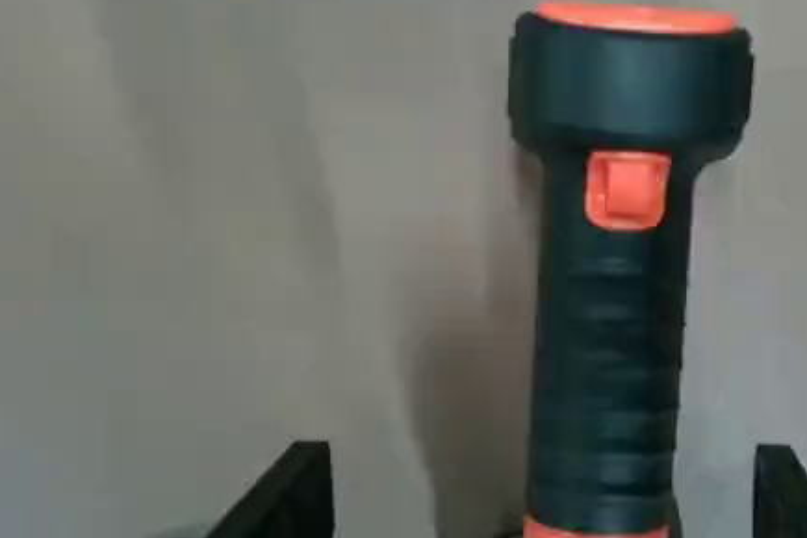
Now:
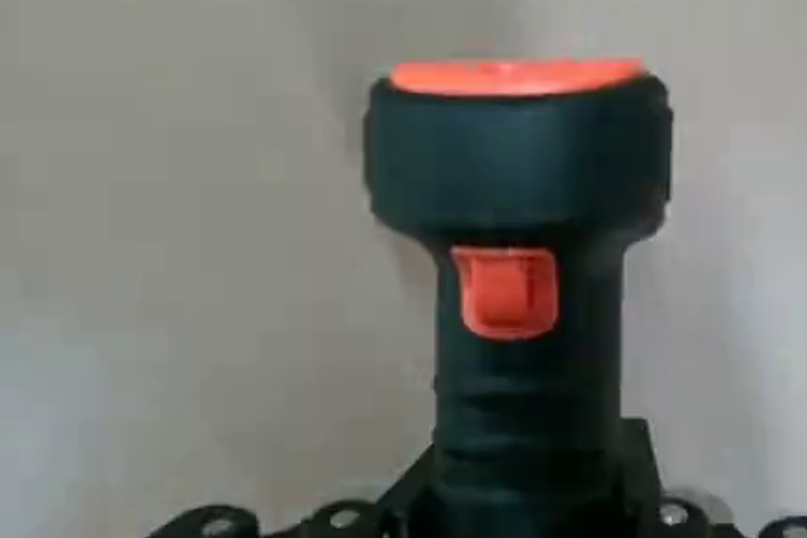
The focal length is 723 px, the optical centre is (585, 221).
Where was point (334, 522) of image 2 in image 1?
on the gripper
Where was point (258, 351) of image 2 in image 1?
out of view
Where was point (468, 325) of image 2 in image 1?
moved
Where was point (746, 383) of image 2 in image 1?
out of view
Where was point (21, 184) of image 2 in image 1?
out of view
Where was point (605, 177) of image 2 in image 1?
moved
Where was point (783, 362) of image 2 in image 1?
out of view
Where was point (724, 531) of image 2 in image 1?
on the gripper
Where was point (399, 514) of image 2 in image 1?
on the gripper
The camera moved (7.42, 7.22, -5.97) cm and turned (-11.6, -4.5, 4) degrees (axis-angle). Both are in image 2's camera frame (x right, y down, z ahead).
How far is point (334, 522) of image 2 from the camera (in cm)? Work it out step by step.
Match in image 1: it moves with the camera, so can't triangulate
Depth ≈ 10.7 cm
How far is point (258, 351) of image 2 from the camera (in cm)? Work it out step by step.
Match in image 1: out of view, so can't triangulate
Depth ≈ 33.6 cm
